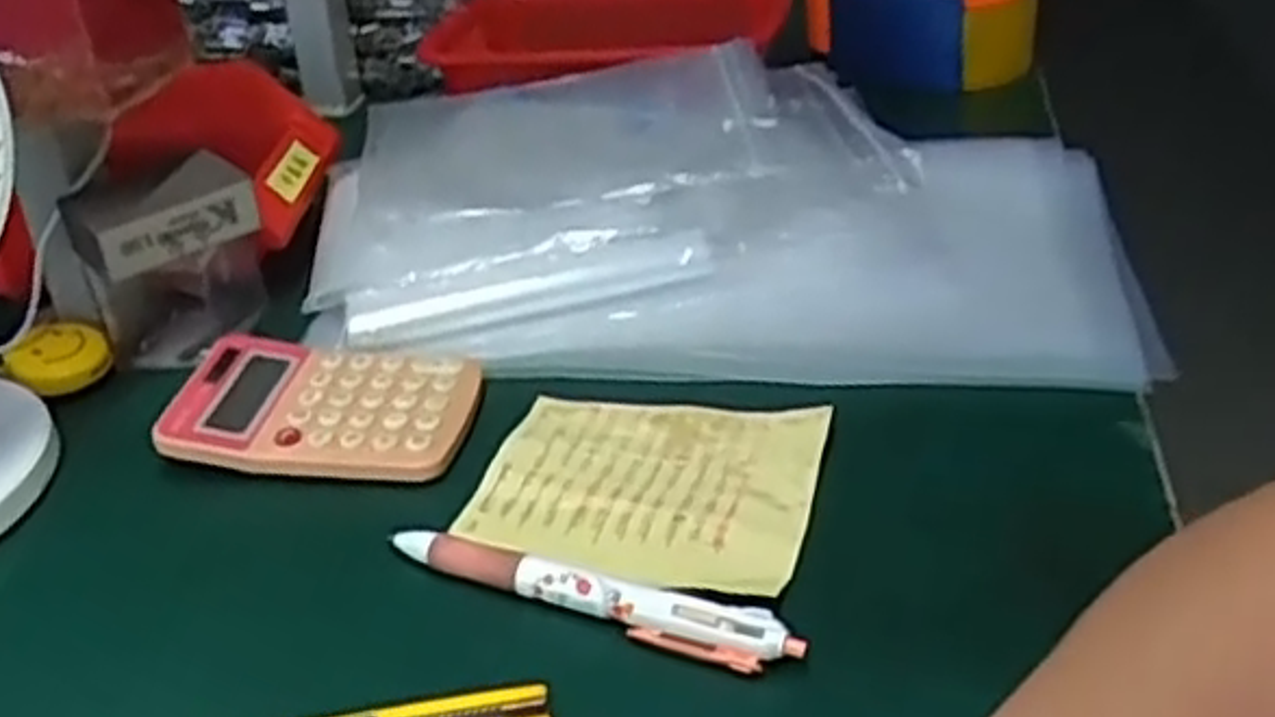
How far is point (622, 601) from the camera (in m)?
0.398
